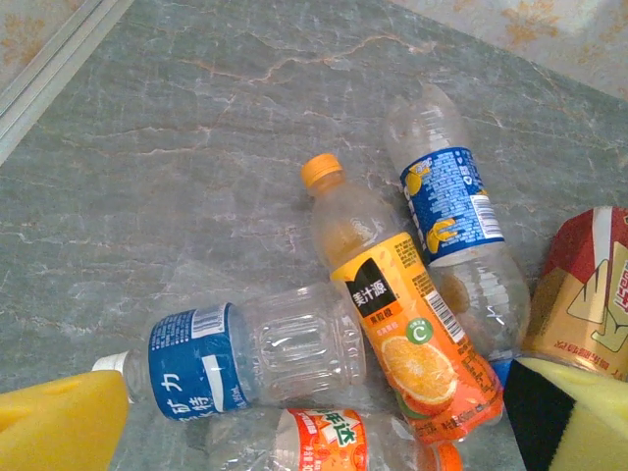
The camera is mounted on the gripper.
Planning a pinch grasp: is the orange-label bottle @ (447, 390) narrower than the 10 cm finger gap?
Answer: yes
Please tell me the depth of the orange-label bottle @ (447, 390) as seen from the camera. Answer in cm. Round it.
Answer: 23 cm
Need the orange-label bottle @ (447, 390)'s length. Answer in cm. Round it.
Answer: 12 cm
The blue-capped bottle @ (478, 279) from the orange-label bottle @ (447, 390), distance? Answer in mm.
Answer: 80 mm
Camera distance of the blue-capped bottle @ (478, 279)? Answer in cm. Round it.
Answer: 26 cm
